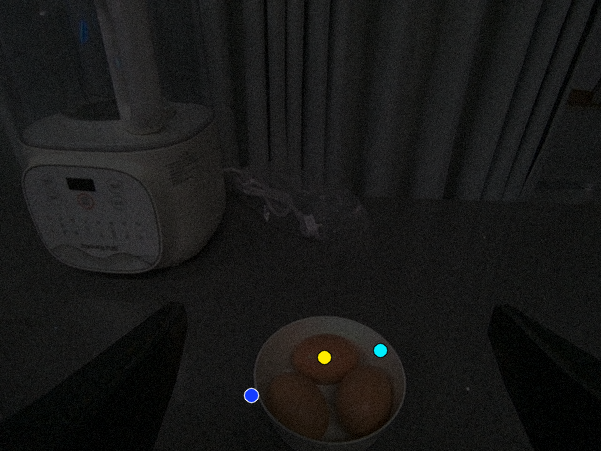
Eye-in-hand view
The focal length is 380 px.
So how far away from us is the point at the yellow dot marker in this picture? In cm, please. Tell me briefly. About 30.8 cm from the camera.
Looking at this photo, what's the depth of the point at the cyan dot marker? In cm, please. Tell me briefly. Around 31.6 cm.
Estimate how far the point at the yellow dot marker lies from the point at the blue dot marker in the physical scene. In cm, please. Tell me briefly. approx 7.5 cm
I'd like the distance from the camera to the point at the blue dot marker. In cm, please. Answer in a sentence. I'd say 32.4 cm.
